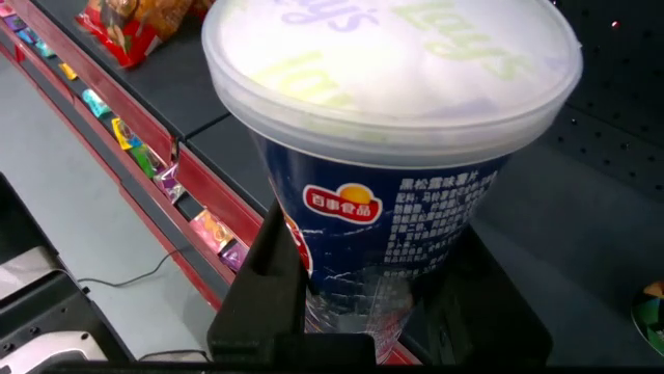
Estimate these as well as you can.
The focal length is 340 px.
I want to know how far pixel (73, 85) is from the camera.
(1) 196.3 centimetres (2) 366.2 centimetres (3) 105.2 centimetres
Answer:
3
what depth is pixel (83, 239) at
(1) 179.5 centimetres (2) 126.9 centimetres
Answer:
2
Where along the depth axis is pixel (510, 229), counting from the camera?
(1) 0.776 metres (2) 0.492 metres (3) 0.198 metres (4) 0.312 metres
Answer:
4
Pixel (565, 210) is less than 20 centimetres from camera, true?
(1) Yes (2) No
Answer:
2
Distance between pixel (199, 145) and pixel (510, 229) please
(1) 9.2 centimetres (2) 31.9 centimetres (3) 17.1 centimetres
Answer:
2
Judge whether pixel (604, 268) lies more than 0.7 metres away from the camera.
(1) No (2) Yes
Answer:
1
